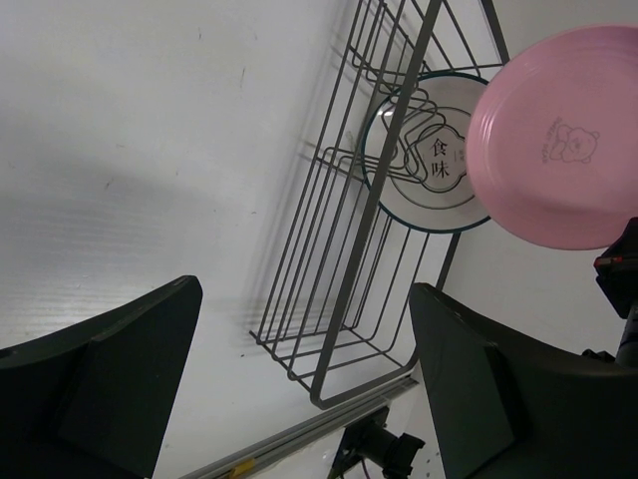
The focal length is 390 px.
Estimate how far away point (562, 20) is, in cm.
60.8
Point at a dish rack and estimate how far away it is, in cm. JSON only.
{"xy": [335, 326], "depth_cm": 31.6}
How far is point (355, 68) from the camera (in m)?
0.420
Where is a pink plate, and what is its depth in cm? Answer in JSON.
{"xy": [552, 145], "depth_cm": 37.5}
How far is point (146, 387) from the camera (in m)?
0.107
